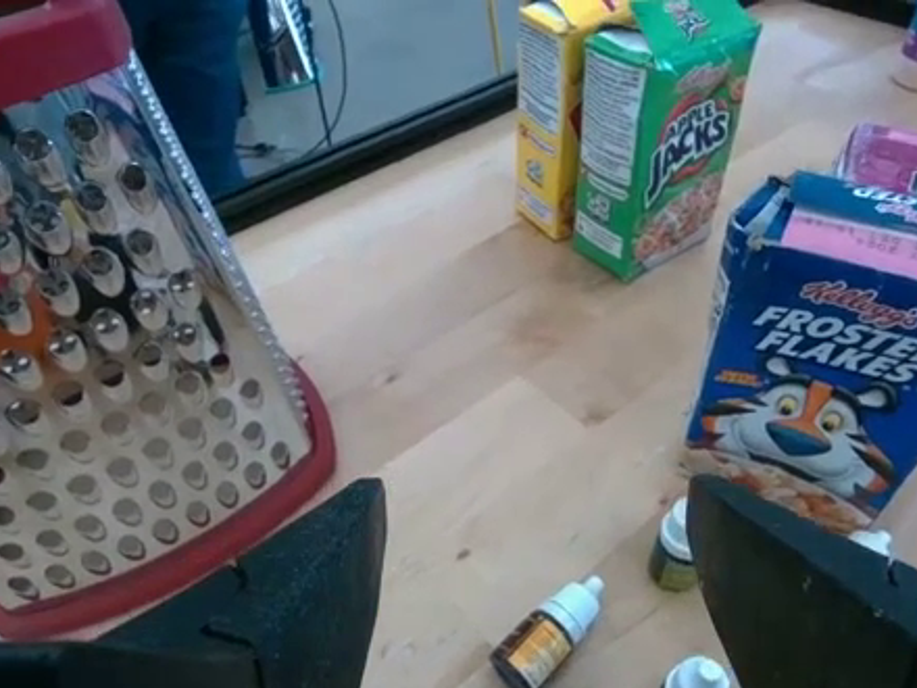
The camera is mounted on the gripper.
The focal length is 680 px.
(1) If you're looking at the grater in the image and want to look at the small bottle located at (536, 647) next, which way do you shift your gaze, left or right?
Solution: Right.
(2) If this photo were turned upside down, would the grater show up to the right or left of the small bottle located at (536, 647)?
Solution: Right.
